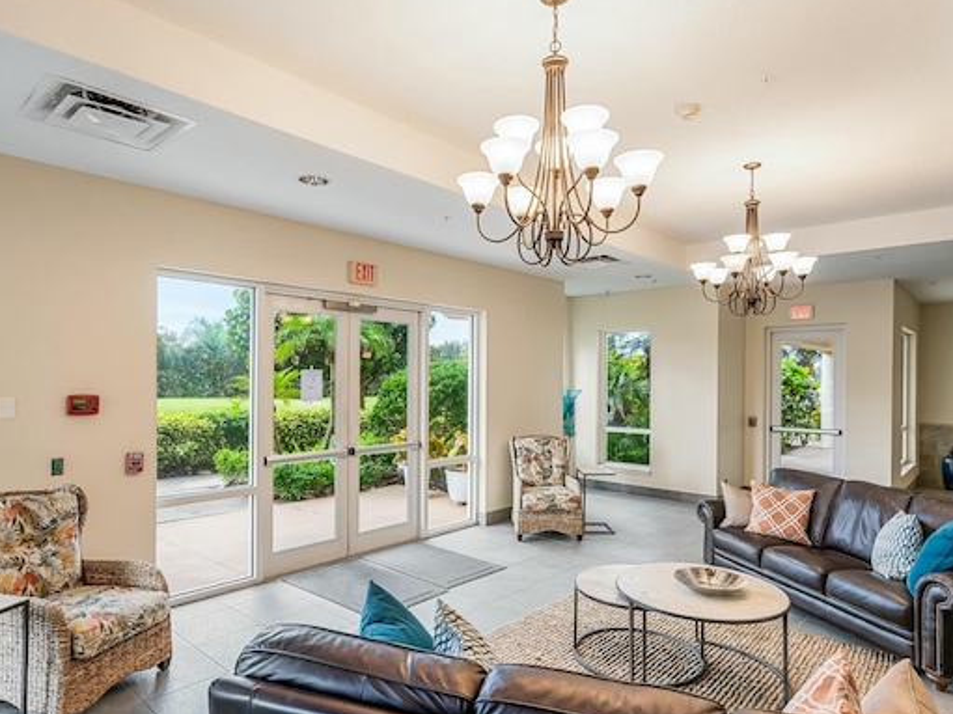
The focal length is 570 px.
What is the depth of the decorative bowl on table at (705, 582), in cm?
302.1
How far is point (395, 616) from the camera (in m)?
1.884
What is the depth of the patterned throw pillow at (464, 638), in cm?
181.1
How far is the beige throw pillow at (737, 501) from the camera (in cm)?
435.5
